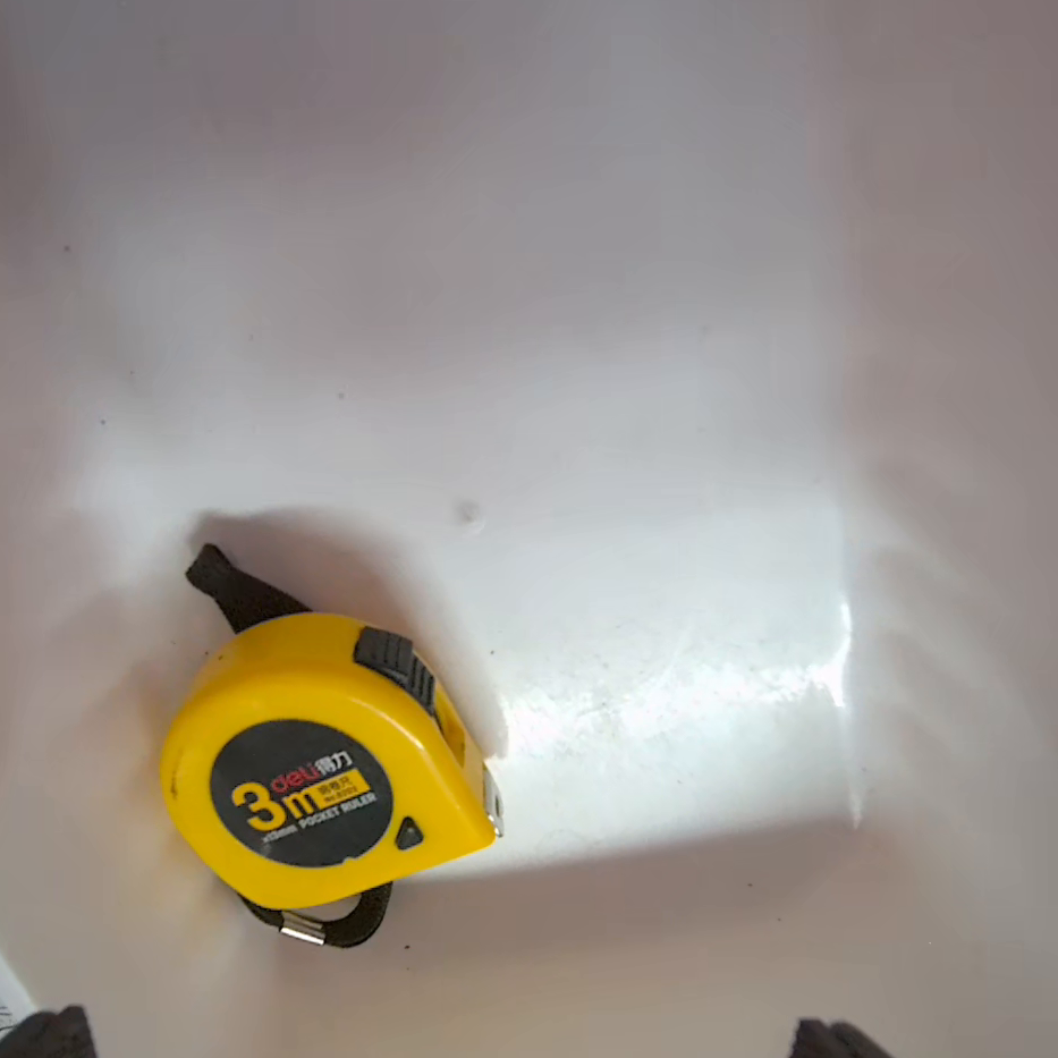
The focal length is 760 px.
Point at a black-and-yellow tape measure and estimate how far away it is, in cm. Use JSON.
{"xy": [324, 772], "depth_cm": 14.1}
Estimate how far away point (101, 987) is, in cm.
14.2
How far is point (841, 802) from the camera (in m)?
0.165
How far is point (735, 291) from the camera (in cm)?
12.6
